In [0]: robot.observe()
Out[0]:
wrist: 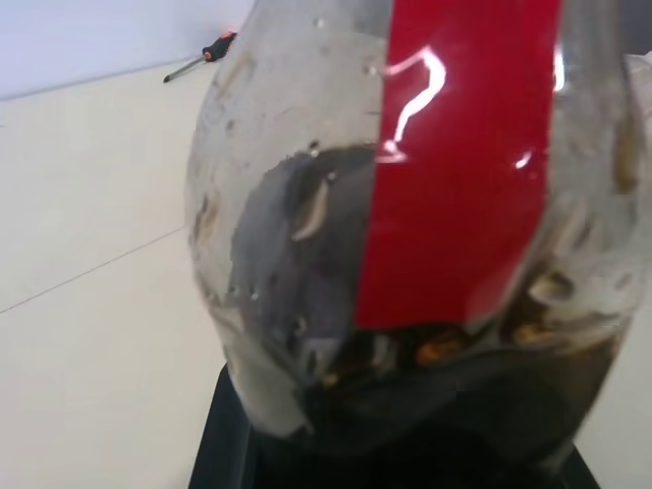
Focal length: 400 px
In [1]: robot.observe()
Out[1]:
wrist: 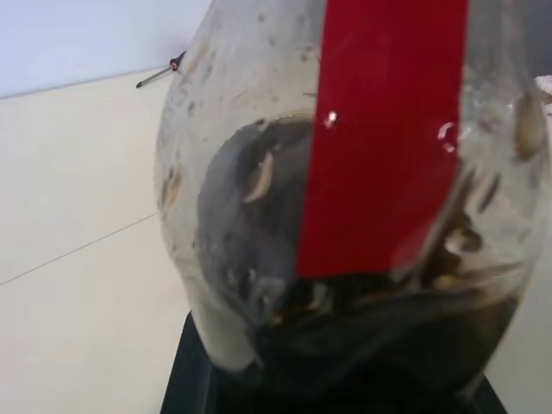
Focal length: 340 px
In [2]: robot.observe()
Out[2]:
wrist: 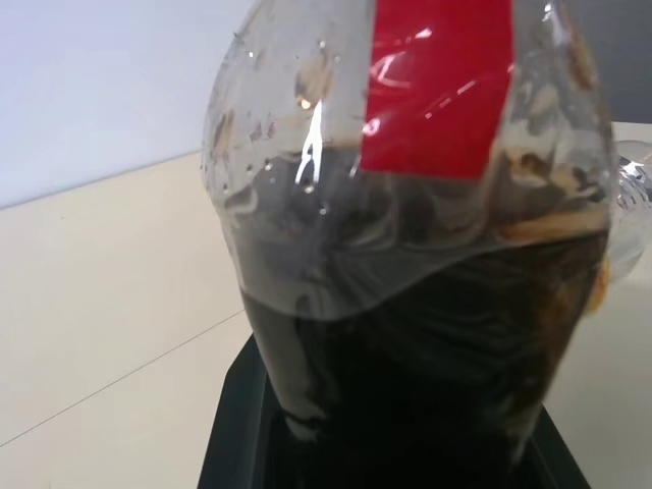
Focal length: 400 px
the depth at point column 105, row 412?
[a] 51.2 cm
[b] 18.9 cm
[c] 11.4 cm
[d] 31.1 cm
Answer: b
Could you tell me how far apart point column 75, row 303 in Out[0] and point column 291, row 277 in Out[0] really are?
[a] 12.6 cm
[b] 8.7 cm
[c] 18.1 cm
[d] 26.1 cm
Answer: a
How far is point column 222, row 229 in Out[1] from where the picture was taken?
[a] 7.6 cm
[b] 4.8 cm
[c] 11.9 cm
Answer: c
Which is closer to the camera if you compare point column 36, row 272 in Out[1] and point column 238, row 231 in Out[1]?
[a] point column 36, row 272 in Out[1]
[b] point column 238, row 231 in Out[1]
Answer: b
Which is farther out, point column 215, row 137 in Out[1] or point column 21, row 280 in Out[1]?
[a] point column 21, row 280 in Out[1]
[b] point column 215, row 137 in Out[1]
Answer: a
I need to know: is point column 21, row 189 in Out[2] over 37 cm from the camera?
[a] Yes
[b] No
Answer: a
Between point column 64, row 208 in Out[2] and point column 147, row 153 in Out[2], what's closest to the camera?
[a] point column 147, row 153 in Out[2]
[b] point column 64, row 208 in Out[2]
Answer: b
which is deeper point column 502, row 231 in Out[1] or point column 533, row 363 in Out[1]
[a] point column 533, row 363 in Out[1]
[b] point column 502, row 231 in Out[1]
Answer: a
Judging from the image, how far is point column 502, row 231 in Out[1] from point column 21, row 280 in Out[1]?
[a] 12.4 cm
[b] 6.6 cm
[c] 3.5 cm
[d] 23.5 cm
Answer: d
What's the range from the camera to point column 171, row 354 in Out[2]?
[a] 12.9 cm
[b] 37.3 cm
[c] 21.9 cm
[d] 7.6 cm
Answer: c
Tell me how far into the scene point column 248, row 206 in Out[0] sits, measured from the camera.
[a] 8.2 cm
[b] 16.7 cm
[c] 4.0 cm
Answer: b
